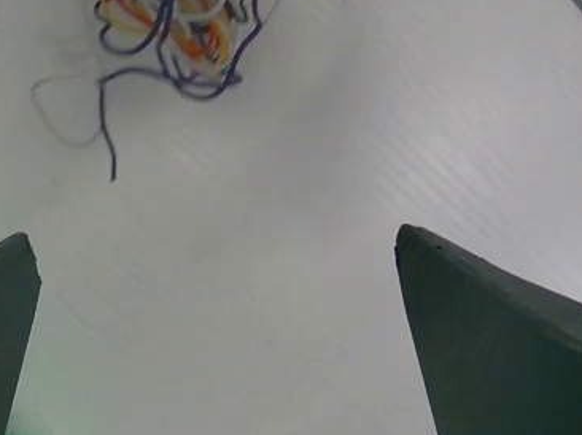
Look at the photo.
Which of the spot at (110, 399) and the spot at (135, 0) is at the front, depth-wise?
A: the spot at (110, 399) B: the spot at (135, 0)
B
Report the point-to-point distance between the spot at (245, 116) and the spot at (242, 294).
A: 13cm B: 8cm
B
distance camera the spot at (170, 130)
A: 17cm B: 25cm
B
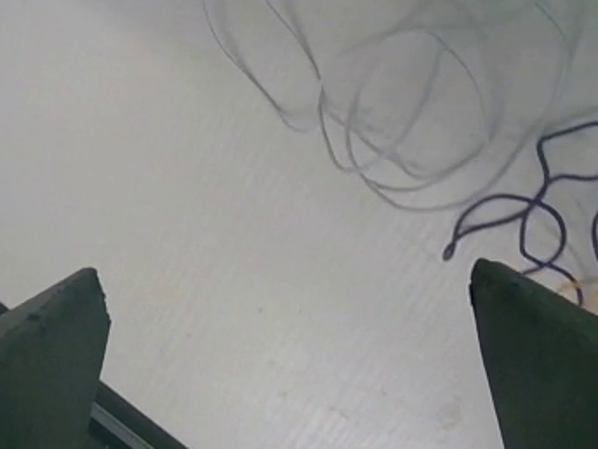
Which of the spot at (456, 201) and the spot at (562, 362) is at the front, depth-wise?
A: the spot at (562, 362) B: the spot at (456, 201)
A
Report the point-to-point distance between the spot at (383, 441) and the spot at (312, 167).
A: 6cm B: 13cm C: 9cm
B
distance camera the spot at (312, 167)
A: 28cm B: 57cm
A
